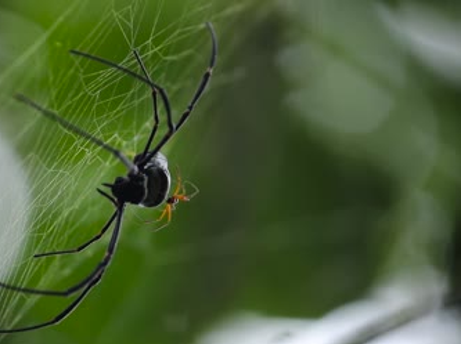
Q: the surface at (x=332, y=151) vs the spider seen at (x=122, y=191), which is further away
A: The surface at (x=332, y=151).
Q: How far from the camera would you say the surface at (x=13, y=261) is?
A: 37.2 centimeters.
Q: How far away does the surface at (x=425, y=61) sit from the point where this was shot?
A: 51.7 centimeters.
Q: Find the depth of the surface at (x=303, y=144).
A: 51.0 centimeters.
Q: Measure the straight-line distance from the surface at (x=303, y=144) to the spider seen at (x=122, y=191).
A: 15.9 centimeters.
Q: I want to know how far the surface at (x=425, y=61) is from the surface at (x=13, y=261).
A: 23.3 centimeters.
